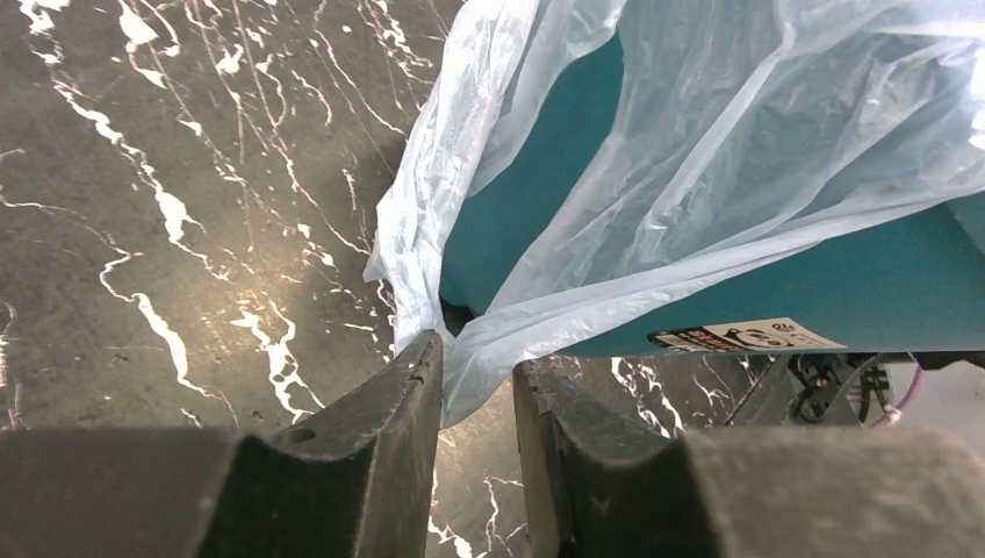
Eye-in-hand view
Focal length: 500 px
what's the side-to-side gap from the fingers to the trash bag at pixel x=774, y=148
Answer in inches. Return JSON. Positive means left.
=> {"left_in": -2.7}
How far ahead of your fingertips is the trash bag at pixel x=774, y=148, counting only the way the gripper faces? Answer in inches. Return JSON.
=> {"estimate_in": 0.6}
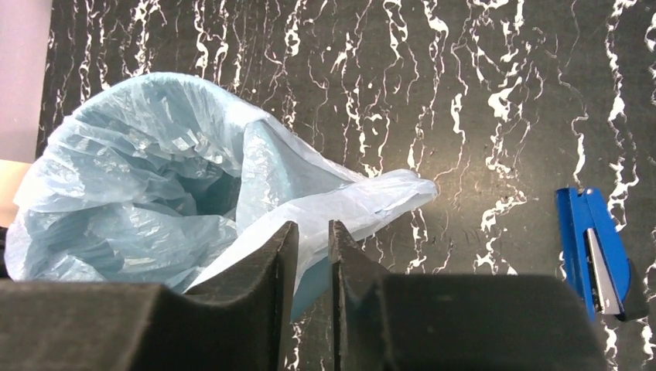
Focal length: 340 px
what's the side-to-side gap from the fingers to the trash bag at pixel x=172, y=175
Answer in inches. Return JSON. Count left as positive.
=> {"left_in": 5.8}
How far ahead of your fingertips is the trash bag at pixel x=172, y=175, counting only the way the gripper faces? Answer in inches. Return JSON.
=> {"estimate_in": 5.7}
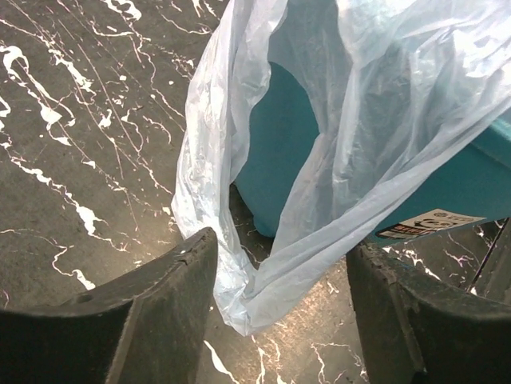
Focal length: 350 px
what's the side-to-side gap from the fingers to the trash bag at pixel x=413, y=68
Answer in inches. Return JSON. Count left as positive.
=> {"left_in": -1.5}
